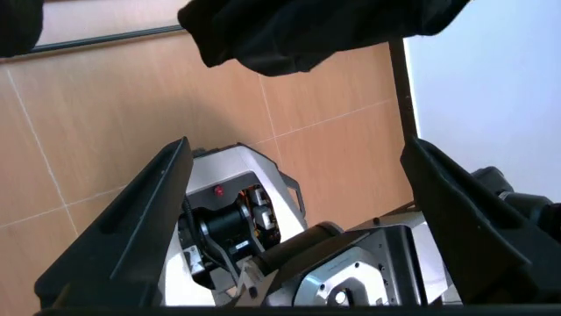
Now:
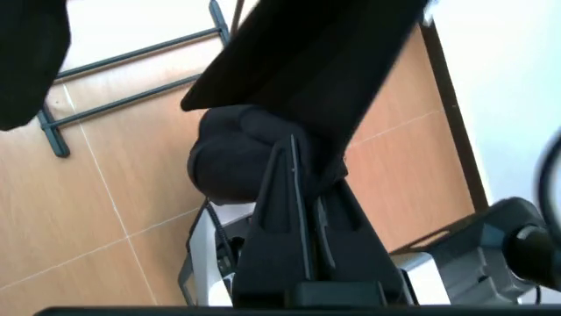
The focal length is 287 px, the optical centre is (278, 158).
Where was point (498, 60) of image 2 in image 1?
[448, 58]
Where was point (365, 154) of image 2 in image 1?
[327, 134]
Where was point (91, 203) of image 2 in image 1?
[18, 163]
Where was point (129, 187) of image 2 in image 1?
[70, 148]
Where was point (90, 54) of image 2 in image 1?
out of view
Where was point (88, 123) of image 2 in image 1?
[17, 65]
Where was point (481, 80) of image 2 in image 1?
[432, 75]
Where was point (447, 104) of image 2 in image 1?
[401, 95]
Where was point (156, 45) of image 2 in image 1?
out of view
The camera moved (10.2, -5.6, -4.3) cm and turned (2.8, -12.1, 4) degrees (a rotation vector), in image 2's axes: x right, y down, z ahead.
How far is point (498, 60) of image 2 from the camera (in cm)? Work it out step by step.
In image 1: (448, 58)
Lens distortion: small
Corrected for the turn = (448, 58) rotated by (-2.8, 12.1, -4) degrees = (530, 43)
Parallax in x = 530 - 498 = 32 px
Pixels from centre = 530 - 278 = 252 px
Depth = (focal length * move right - pixels from centre * move ahead) / parallax = (287 * 10.2 - 252 * (-4.3)) / 32 = (2927.4 - (-1083.6)) / 32 = 4011 / 32 = 125.3 cm
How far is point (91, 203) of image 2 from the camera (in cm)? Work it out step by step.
In image 1: (18, 163)
Lens distortion: small
Corrected for the turn = (18, 163) rotated by (-2.8, 12.1, -4) degrees = (112, 189)
Parallax in x = 112 - 91 = 21 px
Pixels from centre = 112 - 278 = -166 px
Depth = (focal length * move right - pixels from centre * move ahead) / parallax = (287 * 10.2 - (-166) * (-4.3)) / 21 = (2927.4 - 713.8) / 21 = 2213.6 / 21 = 105.4 cm
